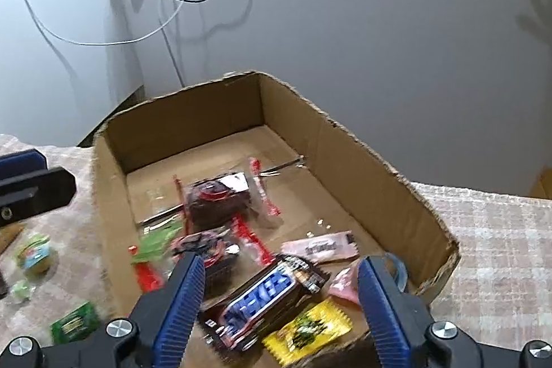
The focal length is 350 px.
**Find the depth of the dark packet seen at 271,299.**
About 18.5 cm from the camera.

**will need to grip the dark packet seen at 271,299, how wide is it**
Around 3.3 cm across.

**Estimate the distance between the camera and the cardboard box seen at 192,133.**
33.1 cm.

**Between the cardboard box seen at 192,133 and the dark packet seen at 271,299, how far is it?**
About 19.9 cm, straight-line.

